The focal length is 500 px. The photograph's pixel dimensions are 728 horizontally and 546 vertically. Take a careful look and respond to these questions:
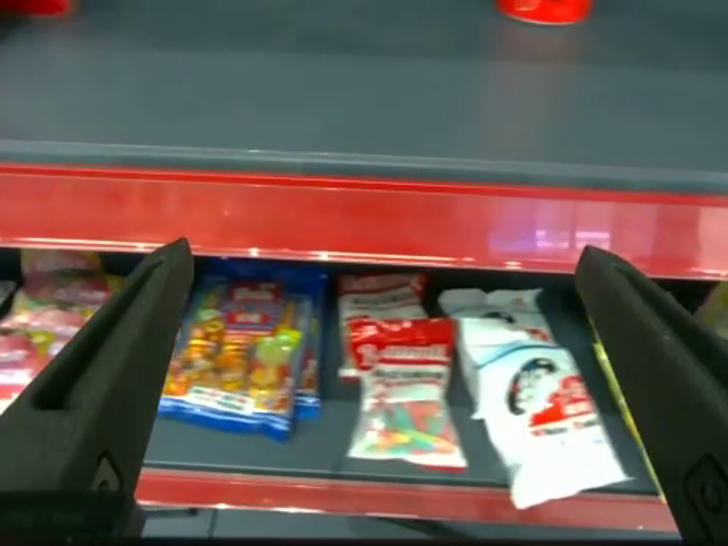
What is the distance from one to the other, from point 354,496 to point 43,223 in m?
0.426

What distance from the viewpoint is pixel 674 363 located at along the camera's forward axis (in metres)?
0.092

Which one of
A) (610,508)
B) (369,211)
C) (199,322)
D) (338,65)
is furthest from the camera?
(199,322)

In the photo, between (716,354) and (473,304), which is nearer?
(716,354)

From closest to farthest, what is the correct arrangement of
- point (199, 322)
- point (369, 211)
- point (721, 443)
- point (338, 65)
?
point (721, 443) → point (369, 211) → point (338, 65) → point (199, 322)

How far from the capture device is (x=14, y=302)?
66.6 centimetres

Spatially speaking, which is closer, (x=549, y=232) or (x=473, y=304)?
(x=549, y=232)

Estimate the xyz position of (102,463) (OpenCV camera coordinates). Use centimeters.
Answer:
(-4.1, 3.0, 7.8)

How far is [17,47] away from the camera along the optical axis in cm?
31.4

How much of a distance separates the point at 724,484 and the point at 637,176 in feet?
0.605

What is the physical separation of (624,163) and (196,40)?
26.7cm

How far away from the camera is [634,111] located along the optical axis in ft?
0.911

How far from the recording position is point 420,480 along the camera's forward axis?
20.85 inches

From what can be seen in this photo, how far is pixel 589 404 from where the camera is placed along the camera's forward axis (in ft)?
1.825

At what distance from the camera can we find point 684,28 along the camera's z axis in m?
0.370

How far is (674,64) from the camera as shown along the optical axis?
1.065ft

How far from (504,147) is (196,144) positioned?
5.81 inches

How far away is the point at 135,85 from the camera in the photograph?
28.2 centimetres

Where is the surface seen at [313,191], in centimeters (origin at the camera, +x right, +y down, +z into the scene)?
(-2.3, -3.7, 22.8)

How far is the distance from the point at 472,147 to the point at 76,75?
0.232 metres

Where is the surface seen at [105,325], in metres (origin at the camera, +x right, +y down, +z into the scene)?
(-0.049, 0.010, 0.094)

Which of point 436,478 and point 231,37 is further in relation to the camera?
point 436,478

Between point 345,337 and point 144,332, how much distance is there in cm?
53.7
